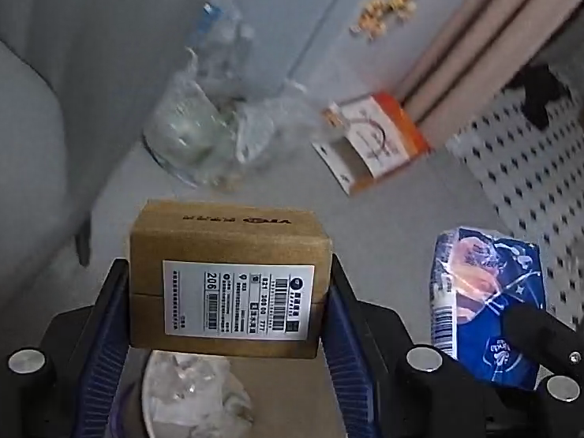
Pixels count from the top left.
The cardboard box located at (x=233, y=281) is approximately 4.4 cm in width.
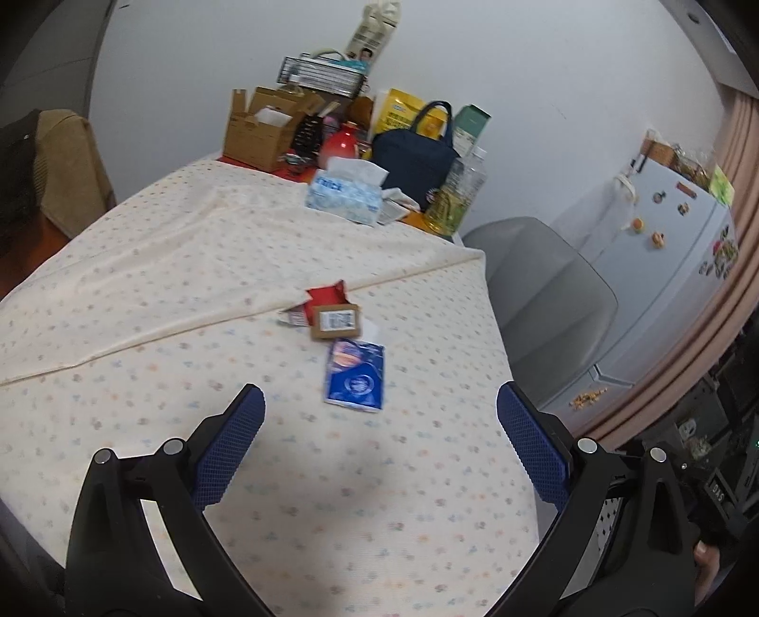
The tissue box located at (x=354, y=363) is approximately 5.5 cm in width.
